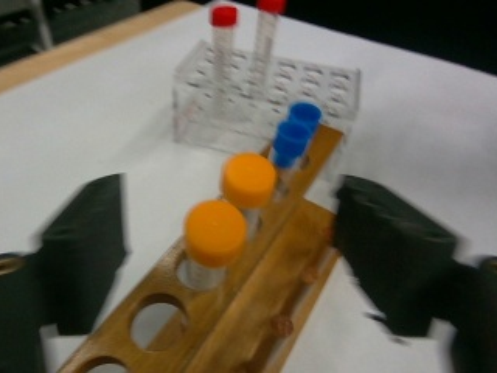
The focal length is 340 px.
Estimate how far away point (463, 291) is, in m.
0.06
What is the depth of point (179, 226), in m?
0.27
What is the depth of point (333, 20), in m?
0.94
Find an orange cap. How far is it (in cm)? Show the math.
Position in the image: (216, 226)
Opposite edges: (215, 201), (215, 266)
Span in the image = 266 - 201 = 65 px
Actual span ~ 2.2 cm
Distance from the camera = focal length * actual span / span in the image = 340 * 2.2 / 65 = 11.5 cm
